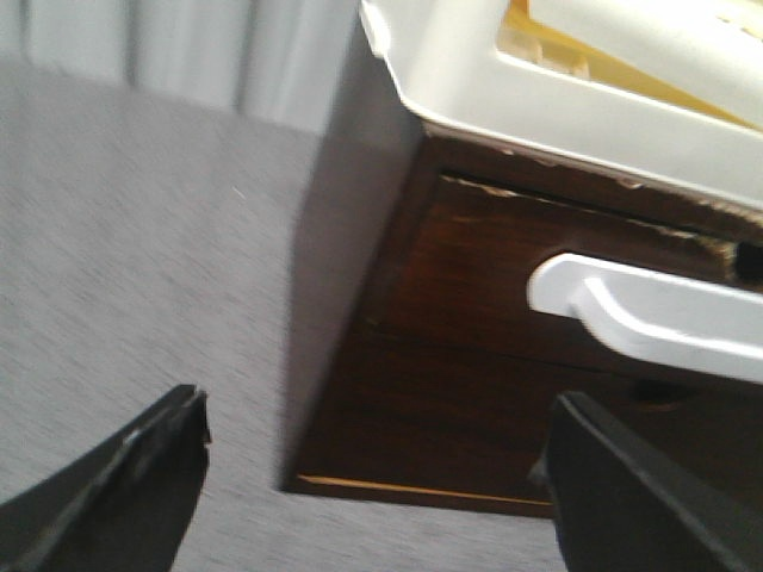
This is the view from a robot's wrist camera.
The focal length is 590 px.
Operator: side-to-side offset of the drawer at (457, 294) from fingertips
[cm] A rough figure will do. Write numbers in words.
Robot: Right three centimetres.
Operator: Forward gap along the gripper's pointing direction between gripper tips and the drawer at (457, 294) in cm? A rough figure will do. Write numbers in words.
Robot: Thirteen centimetres.
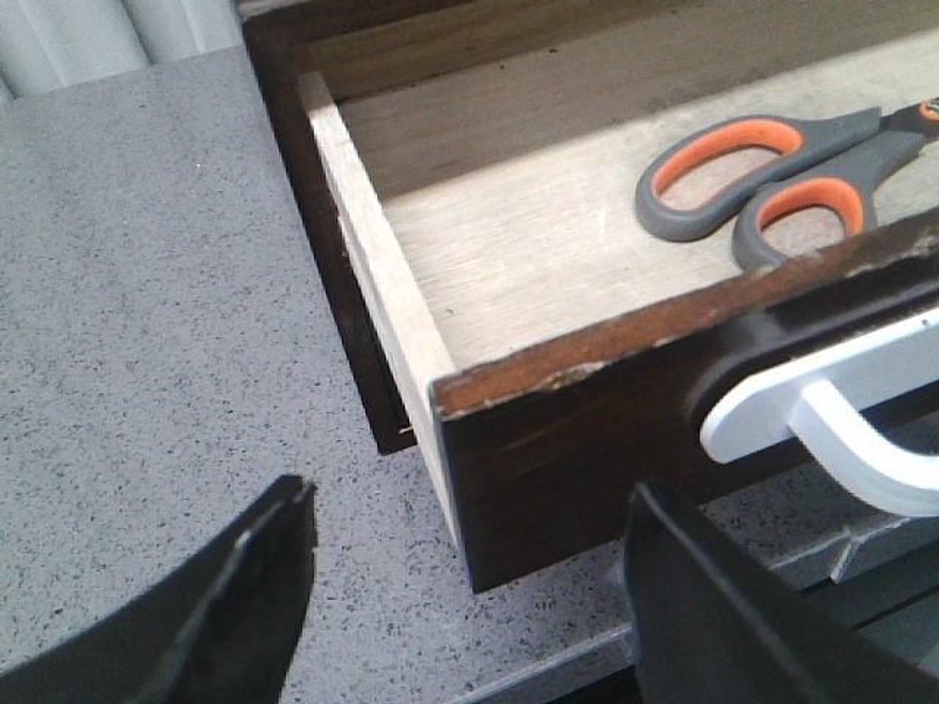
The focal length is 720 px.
Operator: side-to-side offset of the scissors at (832, 162) from fingertips
[cm] A rough figure will do. Write numbers in words.
Robot: Right thirteen centimetres.
Operator: Forward gap along the gripper's pointing direction between gripper tips and the drawer at (555, 348) in cm? A rough figure will do. Write numbers in words.
Robot: Two centimetres.
